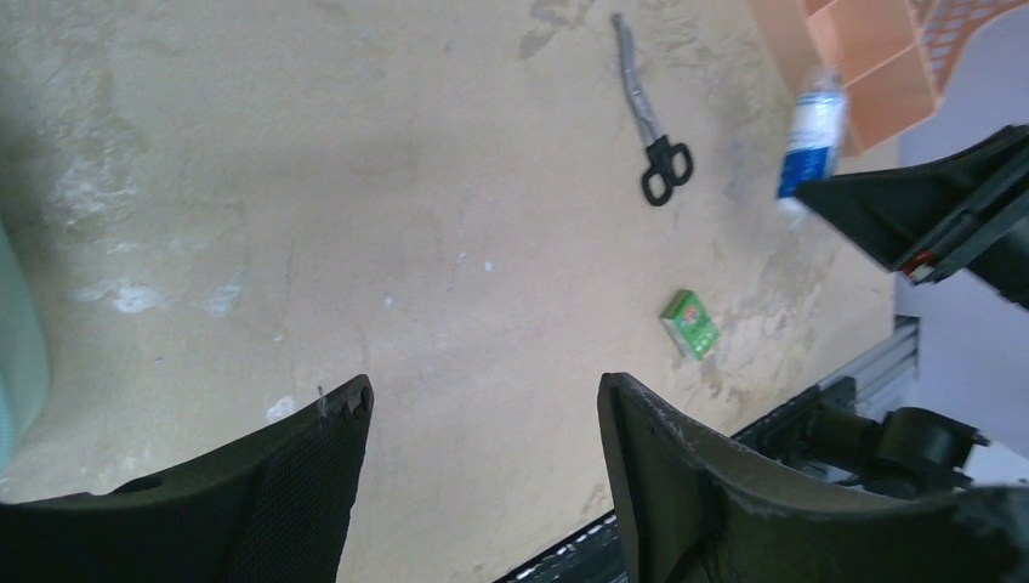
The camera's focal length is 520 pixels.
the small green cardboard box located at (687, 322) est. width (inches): 1.4
